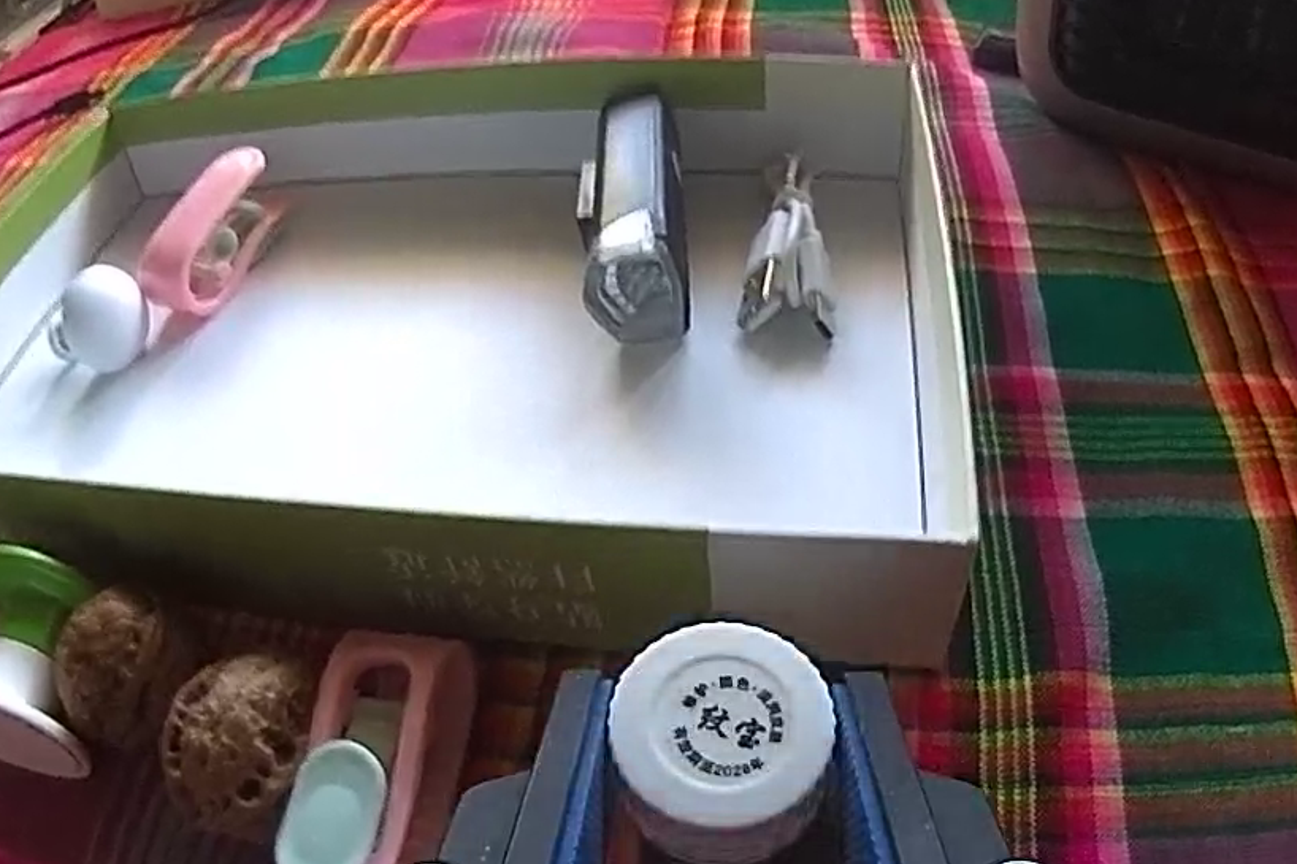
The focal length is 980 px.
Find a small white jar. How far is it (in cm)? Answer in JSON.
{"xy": [722, 742], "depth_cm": 10.9}
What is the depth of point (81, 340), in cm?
20.1
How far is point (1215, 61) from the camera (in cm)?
22.5
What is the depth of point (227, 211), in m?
0.221
